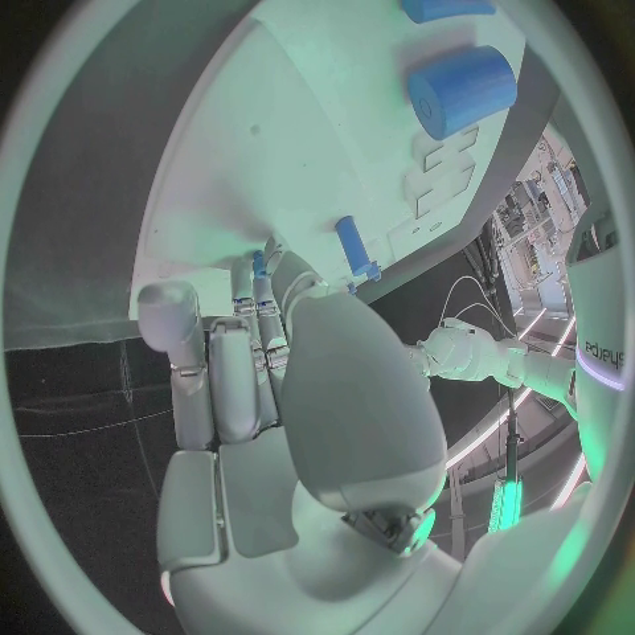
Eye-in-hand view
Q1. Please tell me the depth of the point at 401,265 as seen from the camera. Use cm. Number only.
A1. 41.3

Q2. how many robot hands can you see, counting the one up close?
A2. Two robot hands.

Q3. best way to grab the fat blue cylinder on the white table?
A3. Grip it across its curved sides and keep hold of it while lifting so it doesn't roll away.

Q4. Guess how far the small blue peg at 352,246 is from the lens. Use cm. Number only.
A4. 13.2

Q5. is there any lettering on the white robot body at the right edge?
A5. Yes, there's dark lettering on the white body at the right.

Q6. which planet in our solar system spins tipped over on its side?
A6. Uranus.

